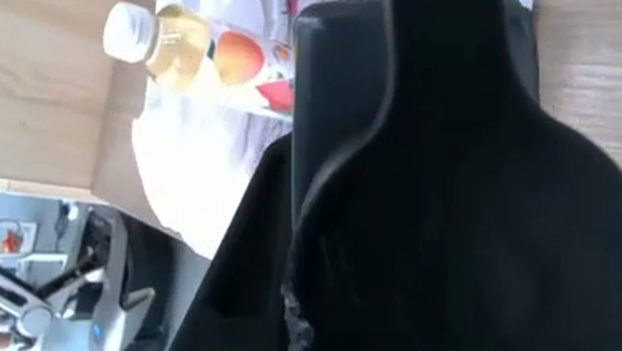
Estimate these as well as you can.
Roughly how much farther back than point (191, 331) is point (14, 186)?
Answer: about 73.2 cm
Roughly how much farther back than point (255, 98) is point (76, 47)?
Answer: about 37.7 cm
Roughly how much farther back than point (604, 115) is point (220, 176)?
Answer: about 24.3 cm
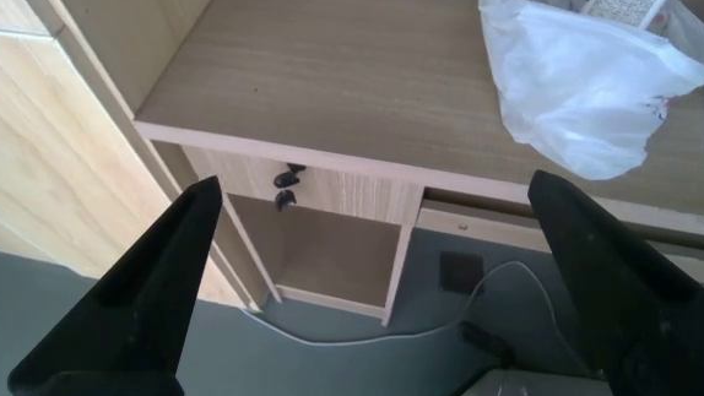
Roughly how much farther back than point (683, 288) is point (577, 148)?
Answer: about 27.2 cm
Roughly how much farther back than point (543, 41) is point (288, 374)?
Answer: about 61.1 cm
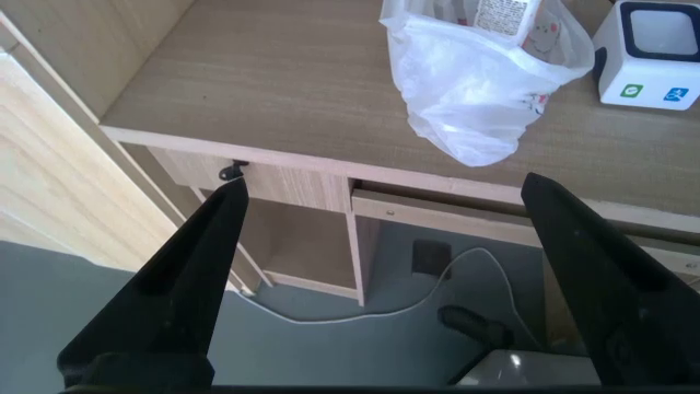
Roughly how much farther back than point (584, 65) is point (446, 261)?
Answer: about 69.3 cm
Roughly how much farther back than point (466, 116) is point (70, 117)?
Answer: about 7.3 cm
